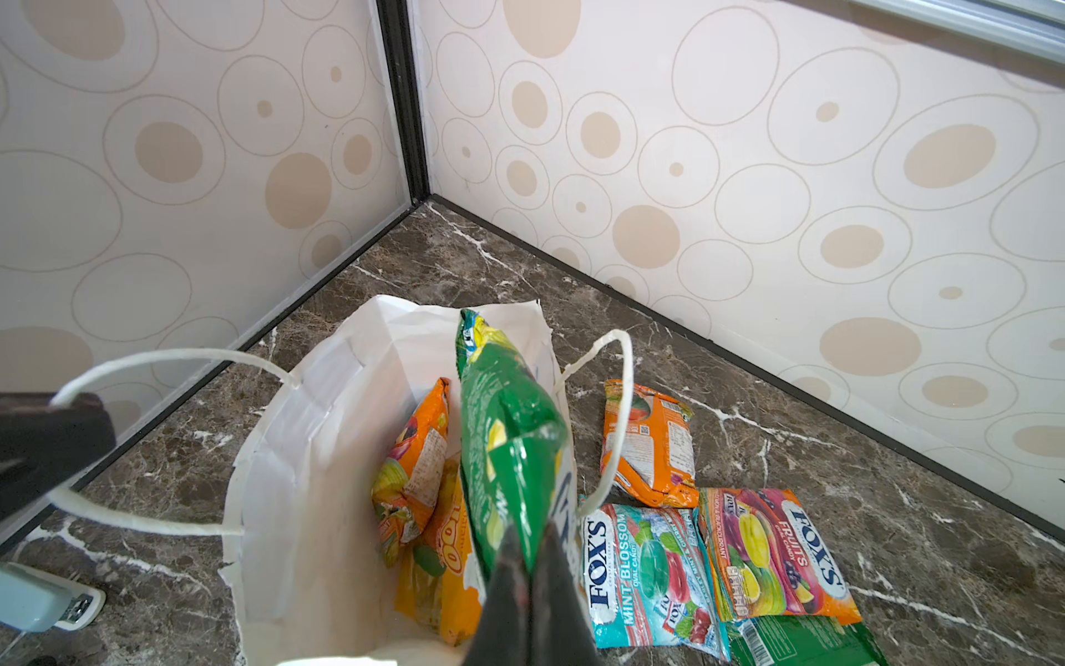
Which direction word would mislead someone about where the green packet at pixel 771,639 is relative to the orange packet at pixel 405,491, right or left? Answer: left
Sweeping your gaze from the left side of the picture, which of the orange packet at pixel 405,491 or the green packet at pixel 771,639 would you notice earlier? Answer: the orange packet
